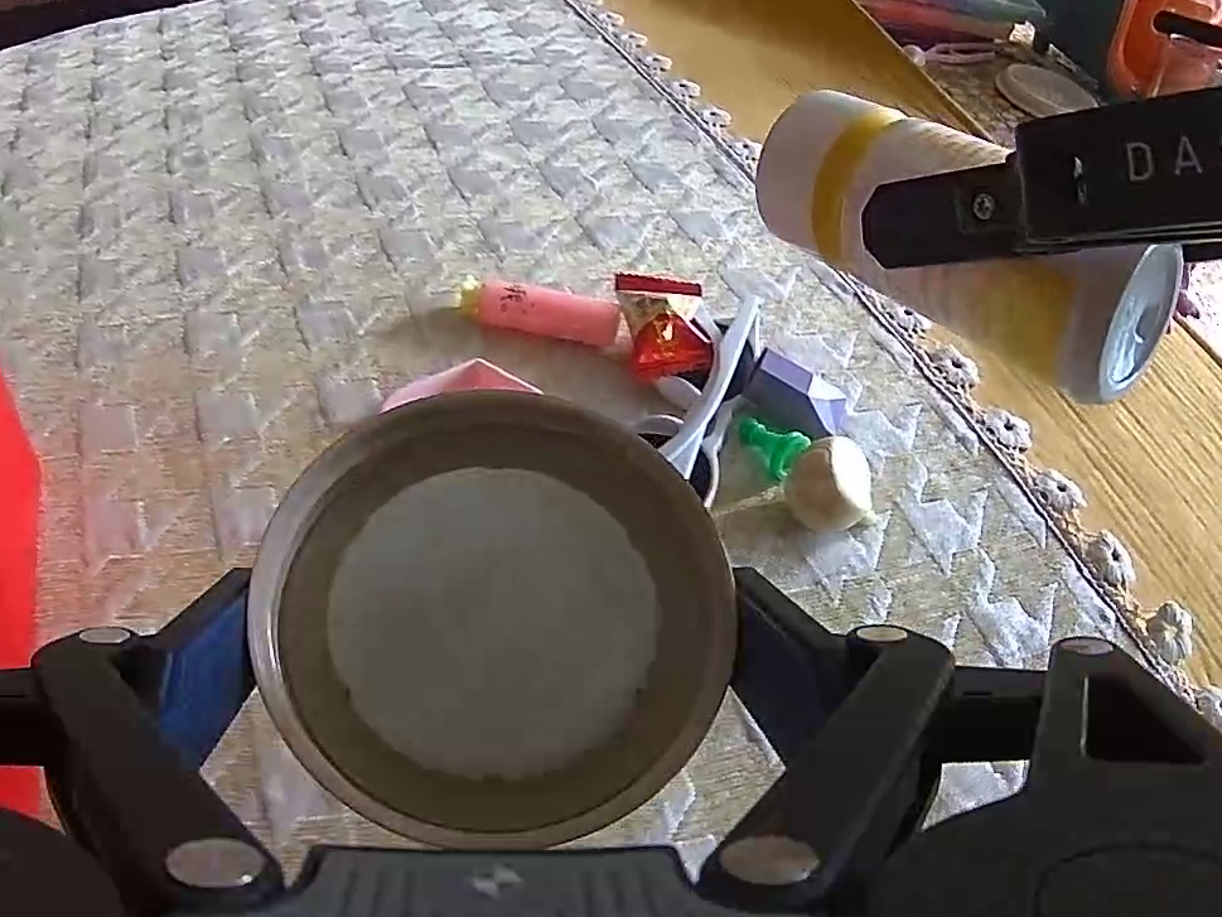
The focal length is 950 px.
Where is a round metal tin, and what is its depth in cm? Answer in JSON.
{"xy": [492, 618], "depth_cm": 13.0}
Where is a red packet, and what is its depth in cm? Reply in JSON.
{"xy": [667, 331], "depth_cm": 32.7}
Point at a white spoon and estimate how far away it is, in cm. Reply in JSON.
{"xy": [725, 376], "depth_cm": 30.8}
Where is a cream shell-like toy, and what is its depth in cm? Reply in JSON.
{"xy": [830, 484], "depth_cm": 27.7}
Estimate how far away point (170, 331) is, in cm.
35.2
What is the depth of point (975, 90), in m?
0.581
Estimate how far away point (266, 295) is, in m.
0.371
